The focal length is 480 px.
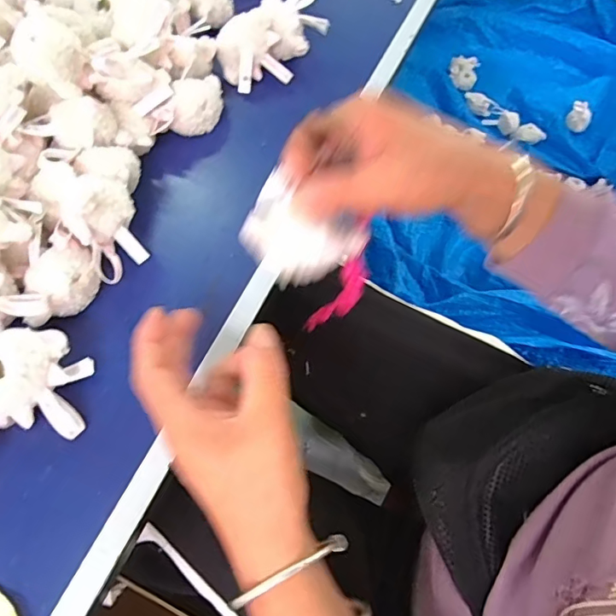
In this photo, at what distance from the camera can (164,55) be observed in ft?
1.473

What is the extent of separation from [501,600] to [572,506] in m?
0.074

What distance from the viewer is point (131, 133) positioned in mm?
427

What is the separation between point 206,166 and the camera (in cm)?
45.7

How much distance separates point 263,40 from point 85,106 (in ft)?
0.624

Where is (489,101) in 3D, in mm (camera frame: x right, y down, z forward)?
(434, -494, 1151)

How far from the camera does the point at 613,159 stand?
1.002m

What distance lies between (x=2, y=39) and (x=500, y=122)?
1.041m

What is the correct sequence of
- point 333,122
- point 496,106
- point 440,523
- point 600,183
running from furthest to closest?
point 496,106, point 600,183, point 440,523, point 333,122

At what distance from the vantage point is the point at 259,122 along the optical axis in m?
0.483

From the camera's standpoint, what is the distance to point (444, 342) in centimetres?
47.7

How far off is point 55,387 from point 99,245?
0.373 feet

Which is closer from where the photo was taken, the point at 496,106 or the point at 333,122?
the point at 333,122

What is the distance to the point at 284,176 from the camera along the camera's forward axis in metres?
0.278

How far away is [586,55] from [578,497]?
1262 mm

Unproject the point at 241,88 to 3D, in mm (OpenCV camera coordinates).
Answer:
(-67, -223, 483)

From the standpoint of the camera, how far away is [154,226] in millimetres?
419

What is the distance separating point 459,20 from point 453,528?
1.366 metres

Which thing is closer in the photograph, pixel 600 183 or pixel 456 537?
pixel 456 537

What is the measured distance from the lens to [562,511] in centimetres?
31.7

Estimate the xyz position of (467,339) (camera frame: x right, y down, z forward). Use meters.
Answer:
(0.163, 0.032, 0.496)

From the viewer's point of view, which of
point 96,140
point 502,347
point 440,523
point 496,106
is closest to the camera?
point 440,523

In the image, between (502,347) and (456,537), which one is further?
(502,347)
